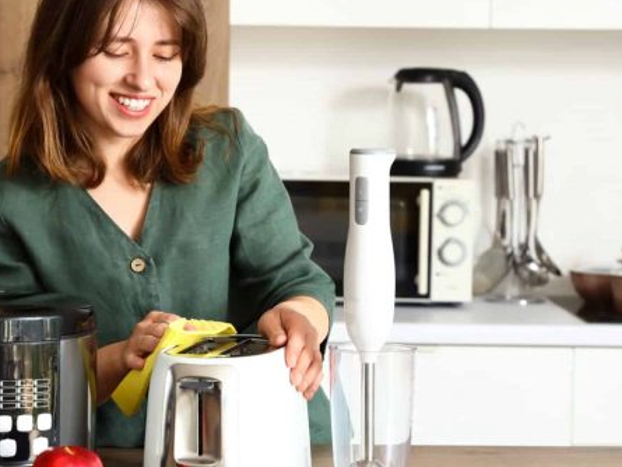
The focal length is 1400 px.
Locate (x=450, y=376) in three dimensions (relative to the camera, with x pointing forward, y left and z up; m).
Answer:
(2.73, -0.27, -0.28)

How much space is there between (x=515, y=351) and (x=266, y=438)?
1453mm

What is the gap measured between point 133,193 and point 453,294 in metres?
1.25

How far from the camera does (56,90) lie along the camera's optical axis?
67.9 inches

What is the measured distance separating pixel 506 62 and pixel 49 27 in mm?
1781

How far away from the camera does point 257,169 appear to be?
1.83 meters

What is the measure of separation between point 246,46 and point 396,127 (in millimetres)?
399

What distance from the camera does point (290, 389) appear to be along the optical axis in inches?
54.1

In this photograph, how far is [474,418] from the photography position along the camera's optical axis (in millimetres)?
2740

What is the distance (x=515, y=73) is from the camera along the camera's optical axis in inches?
128

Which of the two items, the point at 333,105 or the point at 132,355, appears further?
the point at 333,105

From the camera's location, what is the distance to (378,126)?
3248mm

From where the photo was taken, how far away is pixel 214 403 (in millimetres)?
1328

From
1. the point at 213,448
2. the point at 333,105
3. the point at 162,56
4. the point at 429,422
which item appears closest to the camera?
the point at 213,448

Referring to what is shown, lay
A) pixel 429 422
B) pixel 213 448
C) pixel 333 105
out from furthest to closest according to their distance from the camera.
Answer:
pixel 333 105 → pixel 429 422 → pixel 213 448

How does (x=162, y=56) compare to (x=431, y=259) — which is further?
(x=431, y=259)

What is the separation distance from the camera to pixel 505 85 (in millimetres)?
3263

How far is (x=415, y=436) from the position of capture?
9.00 ft

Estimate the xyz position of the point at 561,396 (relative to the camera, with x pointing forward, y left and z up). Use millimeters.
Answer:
(2734, -486, -316)

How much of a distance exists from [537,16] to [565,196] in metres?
0.54

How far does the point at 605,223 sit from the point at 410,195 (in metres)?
0.63

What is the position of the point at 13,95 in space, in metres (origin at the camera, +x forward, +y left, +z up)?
(2.72, 0.58, 0.27)

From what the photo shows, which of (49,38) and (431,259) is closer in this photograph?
(49,38)
